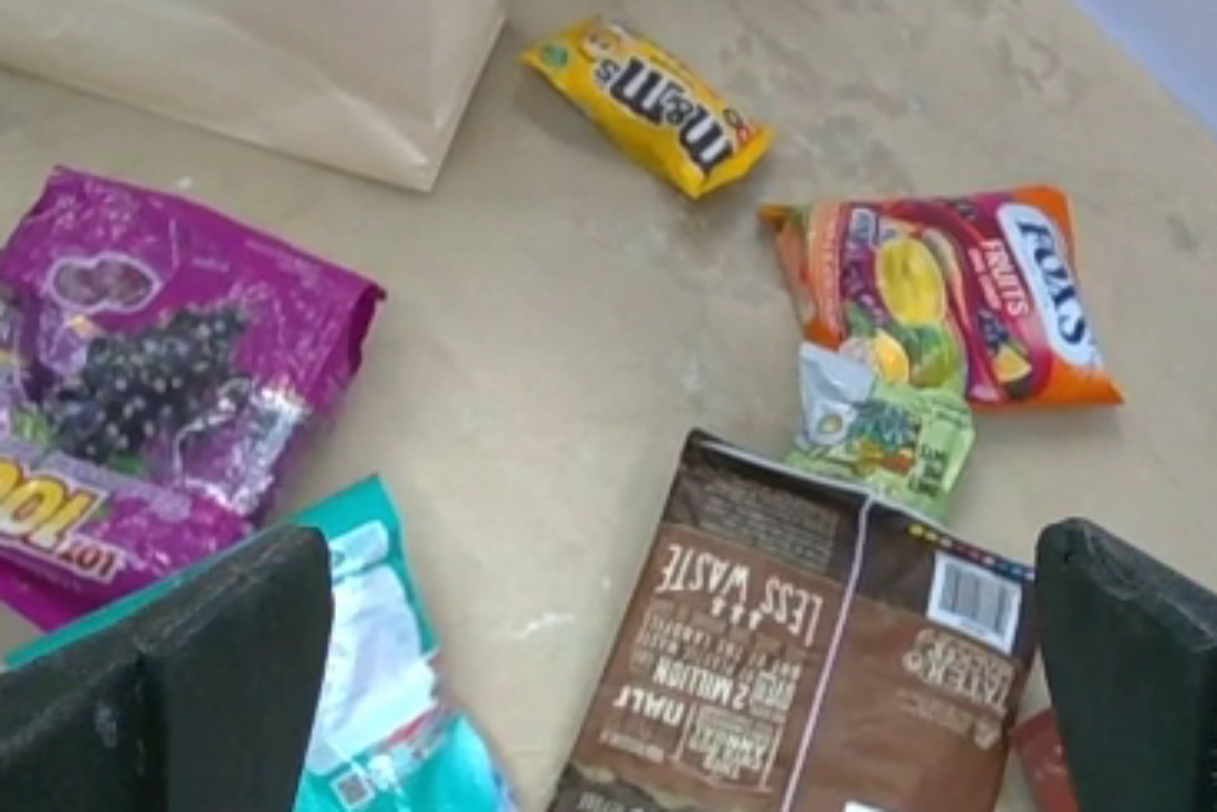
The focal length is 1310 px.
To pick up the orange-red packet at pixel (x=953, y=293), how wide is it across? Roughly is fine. 13 centimetres
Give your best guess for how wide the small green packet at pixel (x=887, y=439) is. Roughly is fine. 5 centimetres
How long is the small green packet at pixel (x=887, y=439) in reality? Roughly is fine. 7 centimetres
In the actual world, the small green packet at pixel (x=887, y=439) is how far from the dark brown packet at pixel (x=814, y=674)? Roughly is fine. 11 centimetres
